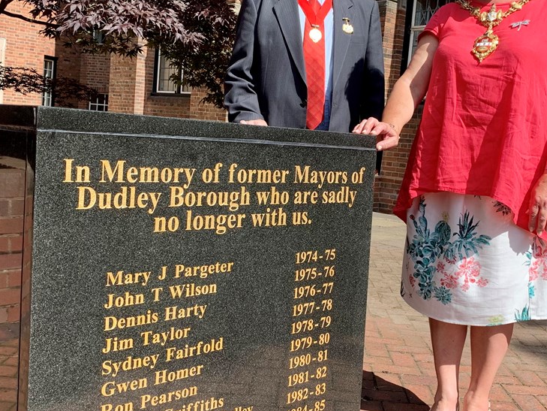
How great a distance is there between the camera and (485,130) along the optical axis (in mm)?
2420

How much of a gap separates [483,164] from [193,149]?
124 centimetres

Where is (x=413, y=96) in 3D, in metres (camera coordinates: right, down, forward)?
(0.61, -0.47, 2.67)

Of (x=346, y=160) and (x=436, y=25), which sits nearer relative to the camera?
(x=346, y=160)

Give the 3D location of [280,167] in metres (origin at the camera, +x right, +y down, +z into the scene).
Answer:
(0.02, -0.12, 2.00)

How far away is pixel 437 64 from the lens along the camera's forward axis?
8.39 feet

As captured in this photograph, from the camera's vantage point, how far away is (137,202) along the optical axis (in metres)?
1.67

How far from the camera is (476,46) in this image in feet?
8.00

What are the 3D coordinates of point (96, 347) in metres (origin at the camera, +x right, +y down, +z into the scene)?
(-0.46, 0.37, 1.65)

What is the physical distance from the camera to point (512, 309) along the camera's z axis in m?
2.49

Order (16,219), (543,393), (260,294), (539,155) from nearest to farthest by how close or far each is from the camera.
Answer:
(16,219)
(260,294)
(539,155)
(543,393)

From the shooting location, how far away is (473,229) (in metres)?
2.50

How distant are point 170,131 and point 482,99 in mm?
1333

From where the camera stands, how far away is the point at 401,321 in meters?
4.79

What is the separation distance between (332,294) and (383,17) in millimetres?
9547

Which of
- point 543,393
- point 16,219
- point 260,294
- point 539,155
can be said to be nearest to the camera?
point 16,219

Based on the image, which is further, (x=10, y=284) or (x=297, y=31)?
(x=297, y=31)

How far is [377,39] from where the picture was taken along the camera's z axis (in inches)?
106

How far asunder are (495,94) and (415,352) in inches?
84.3

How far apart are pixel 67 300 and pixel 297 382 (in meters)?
0.92

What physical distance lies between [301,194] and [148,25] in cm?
381

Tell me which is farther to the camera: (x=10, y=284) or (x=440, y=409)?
(x=440, y=409)

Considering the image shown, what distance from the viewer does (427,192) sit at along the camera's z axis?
2628 mm
